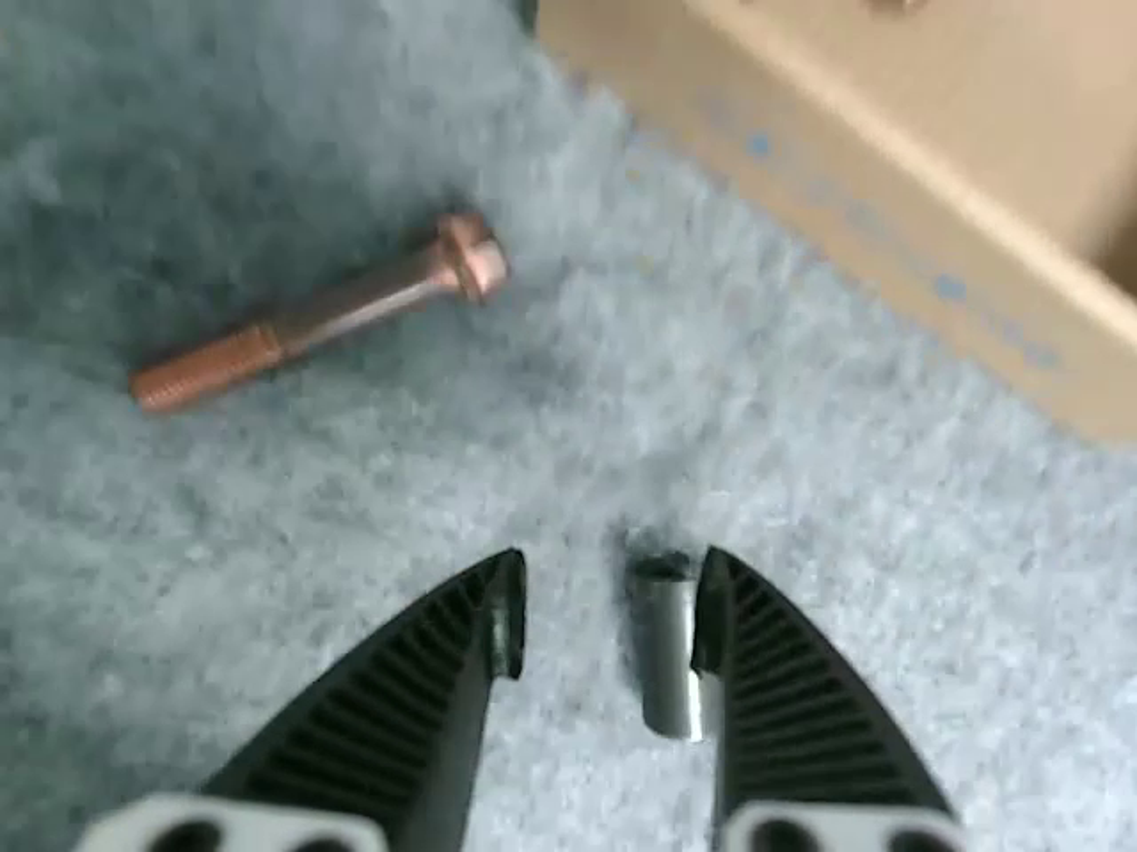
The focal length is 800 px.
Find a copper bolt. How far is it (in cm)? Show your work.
Location: (464, 261)
Opposite edges: (160, 411), (496, 242)
Span in the image = √((496 − 160)² + (411 − 242)²) = 376 px
Real span ≈ 7.0 cm
Distance = focal length × real span ÷ span in the image = 800 × 7.0 ÷ 376 = 14.9 cm
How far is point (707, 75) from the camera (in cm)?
12.7
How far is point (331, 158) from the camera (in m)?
0.153
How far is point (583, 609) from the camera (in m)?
0.169
